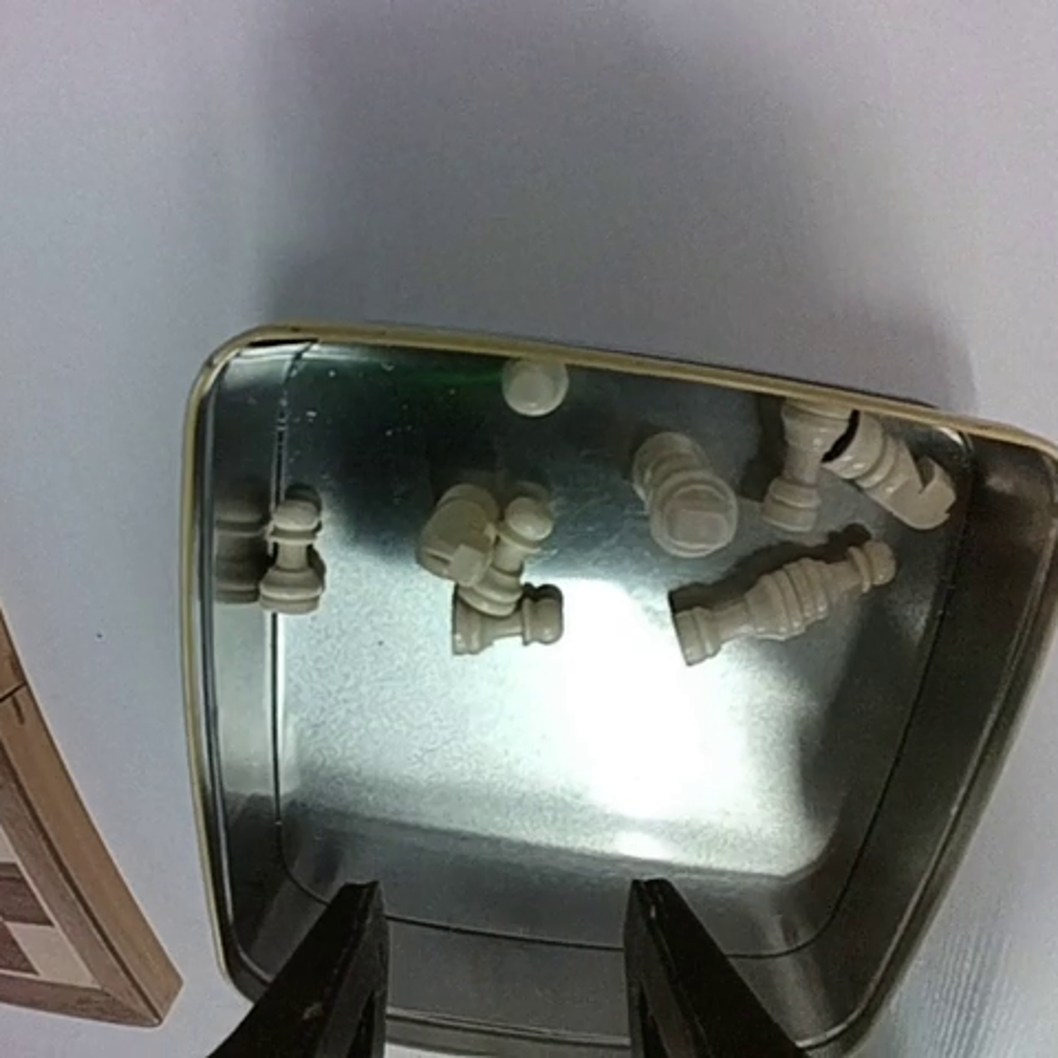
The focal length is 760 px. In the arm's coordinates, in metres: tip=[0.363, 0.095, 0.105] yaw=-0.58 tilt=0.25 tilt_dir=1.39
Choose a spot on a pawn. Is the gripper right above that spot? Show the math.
Pawn: pixel (294, 585)
Where the gripper would land: (542, 651)
Error right in the image ≈ -0.062 m
Error up in the image ≈ 0.017 m
Image right, in the arm's axes = (cos(yaw), sin(yaw)) = (cos(-0.58), sin(-0.58)) = (0.836, -0.548)
Image up, in the arm's axes = (-sin(yaw), cos(yaw)) = (0.548, 0.836)
Move = error right · image right + error up · image up = -0.062 · (0.836, -0.548) + 0.017 · (0.548, 0.836) = (-0.043, 0.048) m
Goal = tip + move = (0.363, 0.095) + (-0.043, 0.048) = (0.320, 0.143) m
Distance to move = √((-0.043)² + 0.048²) = 0.064 m
Lined up (within 0.02 m)? 0.064 ≥ 0.02, so no
